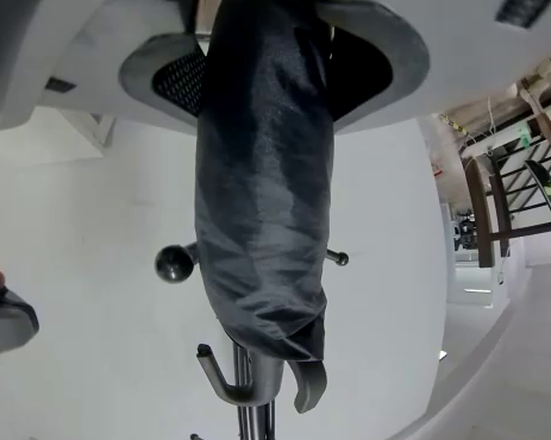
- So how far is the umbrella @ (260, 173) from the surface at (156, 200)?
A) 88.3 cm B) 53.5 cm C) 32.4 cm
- B)
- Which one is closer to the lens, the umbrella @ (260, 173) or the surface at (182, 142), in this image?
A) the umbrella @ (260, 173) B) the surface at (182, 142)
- A)
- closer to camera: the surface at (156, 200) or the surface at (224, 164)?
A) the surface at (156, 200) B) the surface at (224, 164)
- B)
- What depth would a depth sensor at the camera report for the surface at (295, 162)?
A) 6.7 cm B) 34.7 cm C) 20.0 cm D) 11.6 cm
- A)
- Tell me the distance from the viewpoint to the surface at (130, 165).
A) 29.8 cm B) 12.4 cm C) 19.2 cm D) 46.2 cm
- D)
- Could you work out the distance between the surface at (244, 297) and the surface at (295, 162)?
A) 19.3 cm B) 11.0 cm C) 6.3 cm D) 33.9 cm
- C)
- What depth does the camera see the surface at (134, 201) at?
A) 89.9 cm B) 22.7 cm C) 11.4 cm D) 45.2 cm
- D)
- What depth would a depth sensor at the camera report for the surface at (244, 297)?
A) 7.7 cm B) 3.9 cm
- A)
